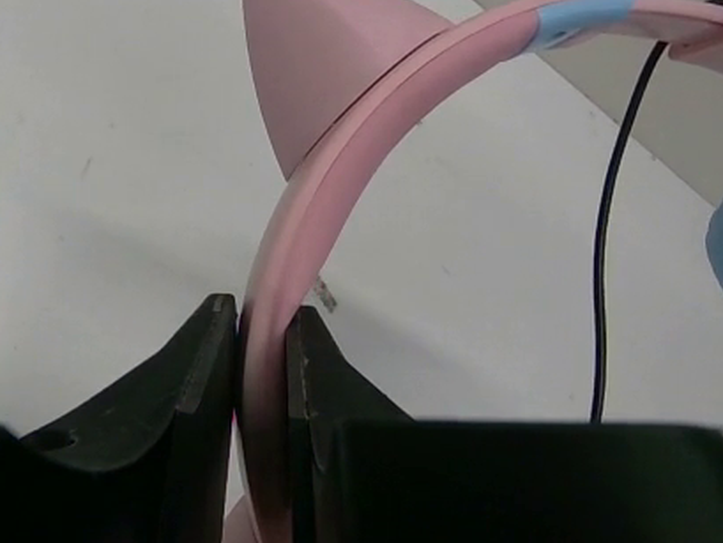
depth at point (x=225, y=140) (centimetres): 44.6
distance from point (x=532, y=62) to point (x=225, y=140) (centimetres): 33.5
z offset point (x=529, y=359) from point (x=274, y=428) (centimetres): 45.7
